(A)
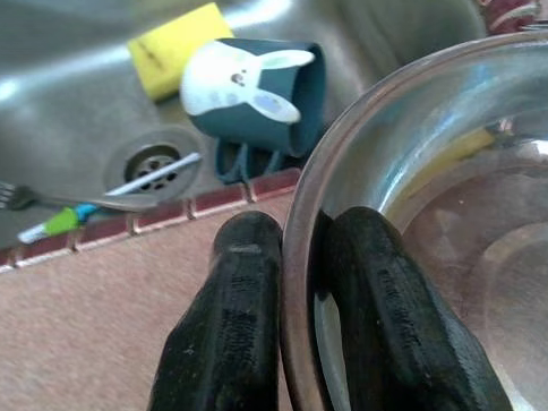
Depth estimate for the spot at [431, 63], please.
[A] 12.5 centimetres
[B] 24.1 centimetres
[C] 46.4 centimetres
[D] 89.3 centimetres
[A] 12.5 centimetres

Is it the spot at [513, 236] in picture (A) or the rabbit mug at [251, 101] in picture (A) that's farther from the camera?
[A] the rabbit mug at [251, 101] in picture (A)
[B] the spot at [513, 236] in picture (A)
[A] the rabbit mug at [251, 101] in picture (A)

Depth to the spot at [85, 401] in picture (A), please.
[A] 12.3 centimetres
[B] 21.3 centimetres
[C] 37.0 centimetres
[A] 12.3 centimetres

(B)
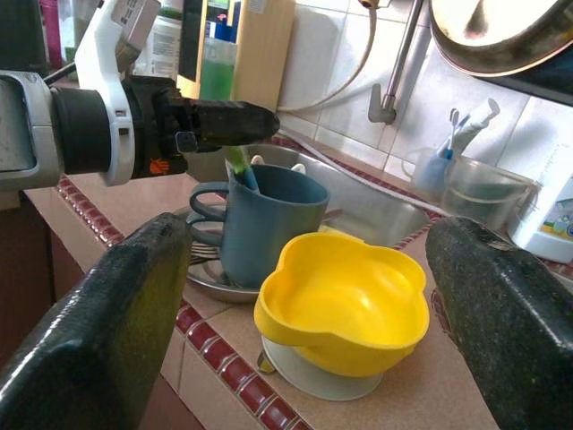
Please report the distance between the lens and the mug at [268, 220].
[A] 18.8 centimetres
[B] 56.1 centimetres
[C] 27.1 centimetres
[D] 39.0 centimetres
[C] 27.1 centimetres

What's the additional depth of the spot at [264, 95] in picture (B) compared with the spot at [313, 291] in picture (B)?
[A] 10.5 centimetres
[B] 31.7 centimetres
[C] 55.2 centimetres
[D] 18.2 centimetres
[C] 55.2 centimetres

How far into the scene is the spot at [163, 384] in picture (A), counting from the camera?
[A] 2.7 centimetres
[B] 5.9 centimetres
[B] 5.9 centimetres

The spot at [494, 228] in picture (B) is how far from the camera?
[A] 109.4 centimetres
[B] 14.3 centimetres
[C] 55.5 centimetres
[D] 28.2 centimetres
[C] 55.5 centimetres

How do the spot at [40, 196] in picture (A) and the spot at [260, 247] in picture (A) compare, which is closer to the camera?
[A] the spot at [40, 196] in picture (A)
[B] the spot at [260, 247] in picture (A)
[B] the spot at [260, 247] in picture (A)

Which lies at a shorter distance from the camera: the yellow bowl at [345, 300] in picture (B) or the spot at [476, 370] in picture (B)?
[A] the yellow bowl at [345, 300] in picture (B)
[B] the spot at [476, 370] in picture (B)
[B] the spot at [476, 370] in picture (B)

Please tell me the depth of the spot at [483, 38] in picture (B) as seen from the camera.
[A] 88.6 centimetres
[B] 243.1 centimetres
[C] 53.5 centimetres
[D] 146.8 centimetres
[C] 53.5 centimetres

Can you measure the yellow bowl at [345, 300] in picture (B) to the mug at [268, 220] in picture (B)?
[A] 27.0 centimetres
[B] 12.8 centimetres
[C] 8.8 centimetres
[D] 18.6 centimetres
[C] 8.8 centimetres

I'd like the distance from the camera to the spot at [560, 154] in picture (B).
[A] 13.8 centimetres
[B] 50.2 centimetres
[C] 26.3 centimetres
[B] 50.2 centimetres

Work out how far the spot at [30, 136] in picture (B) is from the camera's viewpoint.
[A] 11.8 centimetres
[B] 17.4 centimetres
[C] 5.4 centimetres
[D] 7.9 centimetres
[B] 17.4 centimetres

